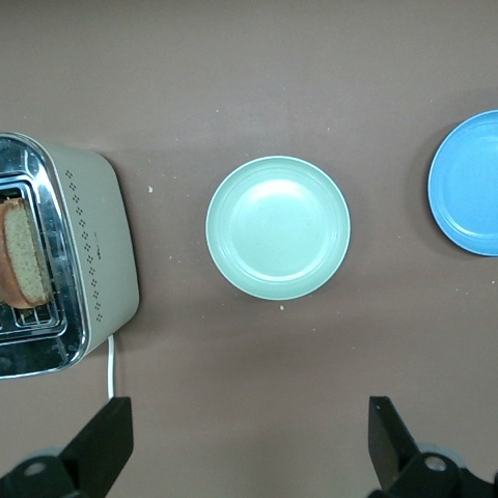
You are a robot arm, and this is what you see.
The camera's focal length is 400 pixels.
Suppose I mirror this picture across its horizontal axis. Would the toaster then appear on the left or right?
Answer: Left.
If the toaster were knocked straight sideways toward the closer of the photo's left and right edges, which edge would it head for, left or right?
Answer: Left.
